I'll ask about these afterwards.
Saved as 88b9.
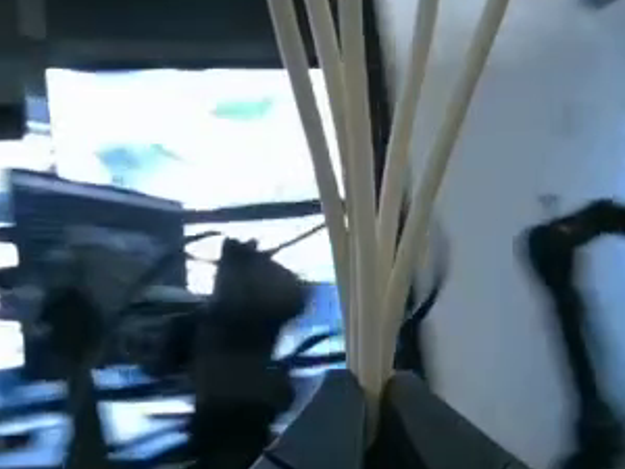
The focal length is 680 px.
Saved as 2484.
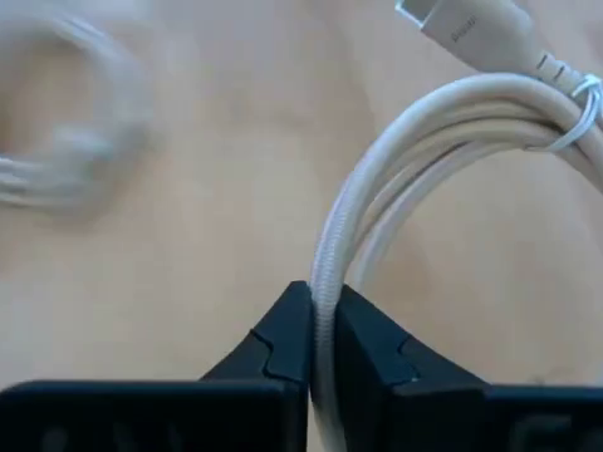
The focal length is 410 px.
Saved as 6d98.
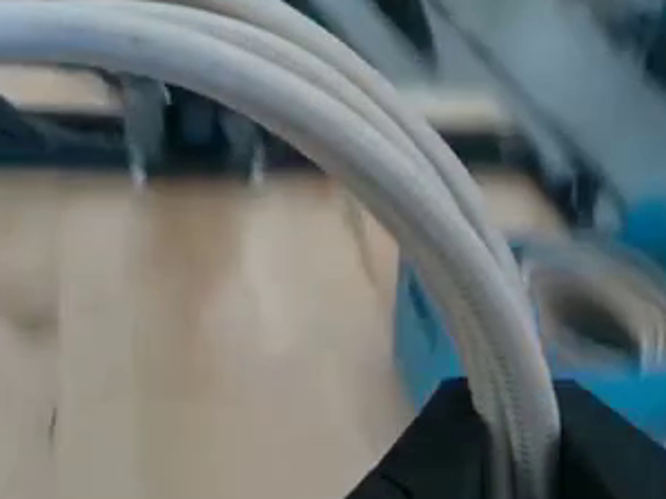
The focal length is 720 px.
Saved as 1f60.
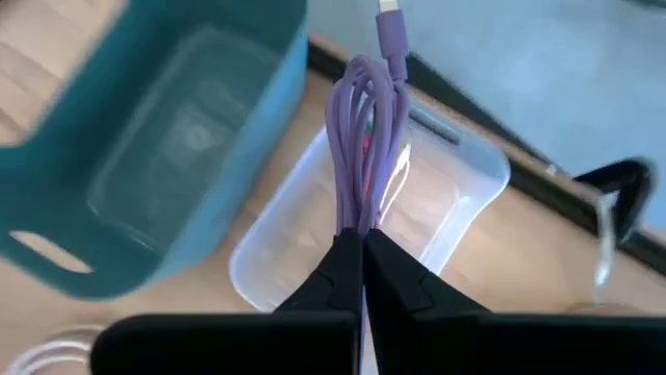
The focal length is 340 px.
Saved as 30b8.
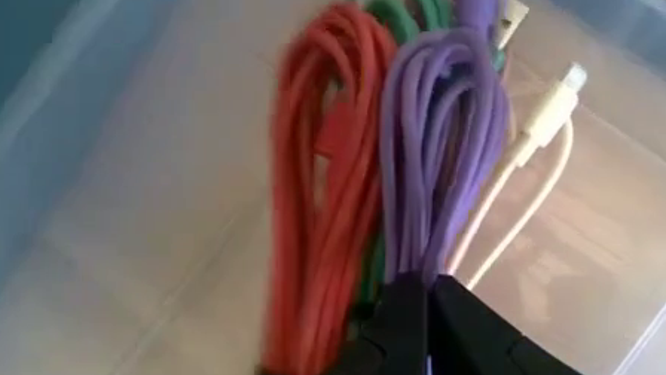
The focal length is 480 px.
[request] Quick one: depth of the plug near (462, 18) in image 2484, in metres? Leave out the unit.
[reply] 0.11
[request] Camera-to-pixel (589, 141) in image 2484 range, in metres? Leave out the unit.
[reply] 0.11
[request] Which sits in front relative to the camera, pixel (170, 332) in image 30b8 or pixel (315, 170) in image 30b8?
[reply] pixel (315, 170) in image 30b8
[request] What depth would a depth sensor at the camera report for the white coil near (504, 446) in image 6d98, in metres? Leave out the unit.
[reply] 0.09
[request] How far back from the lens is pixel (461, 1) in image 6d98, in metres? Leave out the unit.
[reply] 3.96
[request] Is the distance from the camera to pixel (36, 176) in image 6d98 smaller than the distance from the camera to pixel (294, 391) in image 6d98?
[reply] no
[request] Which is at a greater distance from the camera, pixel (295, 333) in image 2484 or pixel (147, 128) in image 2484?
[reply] pixel (147, 128) in image 2484
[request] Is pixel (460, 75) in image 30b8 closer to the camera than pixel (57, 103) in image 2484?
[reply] yes
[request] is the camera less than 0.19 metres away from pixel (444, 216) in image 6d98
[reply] yes
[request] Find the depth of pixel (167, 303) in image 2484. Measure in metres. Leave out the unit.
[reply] 0.23
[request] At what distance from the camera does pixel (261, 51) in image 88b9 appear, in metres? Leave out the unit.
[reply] 2.45
